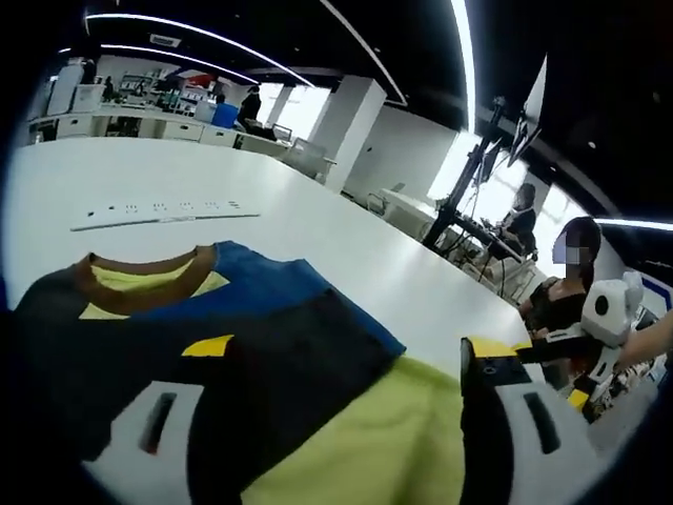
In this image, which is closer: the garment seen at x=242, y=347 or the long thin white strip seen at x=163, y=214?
The garment, by the look of it.
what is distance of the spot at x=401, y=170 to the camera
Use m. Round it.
It's about 4.63 m away.
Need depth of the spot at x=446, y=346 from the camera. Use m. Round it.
That's 0.23 m.
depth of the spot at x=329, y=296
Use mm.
Roughly 198 mm from the viewpoint.
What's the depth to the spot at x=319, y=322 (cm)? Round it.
17 cm.
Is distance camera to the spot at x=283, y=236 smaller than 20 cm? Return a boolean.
false
